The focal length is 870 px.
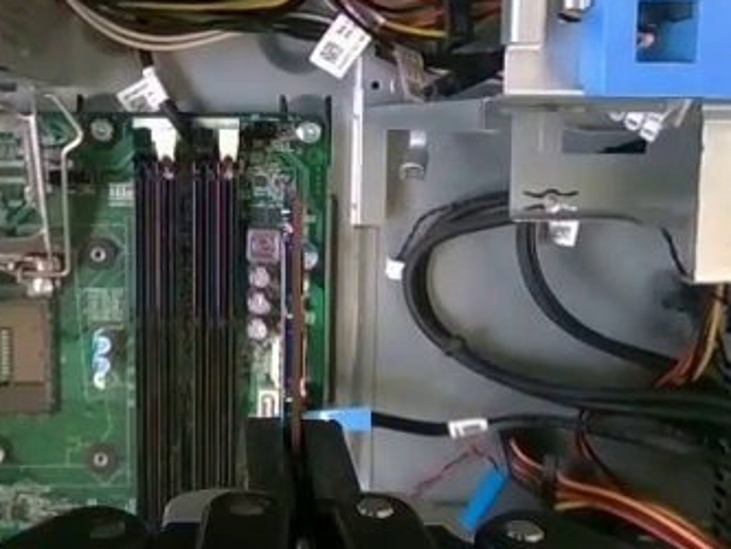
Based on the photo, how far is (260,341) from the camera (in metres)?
0.306

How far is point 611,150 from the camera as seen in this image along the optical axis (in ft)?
0.908

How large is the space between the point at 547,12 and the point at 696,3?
25mm

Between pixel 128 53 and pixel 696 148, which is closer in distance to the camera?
pixel 696 148

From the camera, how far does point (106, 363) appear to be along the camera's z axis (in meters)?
0.300

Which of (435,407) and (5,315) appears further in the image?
(435,407)

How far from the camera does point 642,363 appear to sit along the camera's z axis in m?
0.330

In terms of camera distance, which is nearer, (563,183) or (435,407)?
(563,183)

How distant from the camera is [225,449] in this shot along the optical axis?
311mm

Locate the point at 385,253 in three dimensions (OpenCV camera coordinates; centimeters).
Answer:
(0.7, -0.8, 33.0)

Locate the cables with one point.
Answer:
(582,418)

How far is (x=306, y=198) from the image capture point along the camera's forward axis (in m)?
0.306

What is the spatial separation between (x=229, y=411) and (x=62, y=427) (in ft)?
0.200

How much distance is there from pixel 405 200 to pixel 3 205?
14.5cm

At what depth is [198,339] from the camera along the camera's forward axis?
30.2 cm

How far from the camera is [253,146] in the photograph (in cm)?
29.9

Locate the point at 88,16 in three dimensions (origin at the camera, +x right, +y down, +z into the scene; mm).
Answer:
(-91, -85, 273)

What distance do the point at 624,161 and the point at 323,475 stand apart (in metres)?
0.175
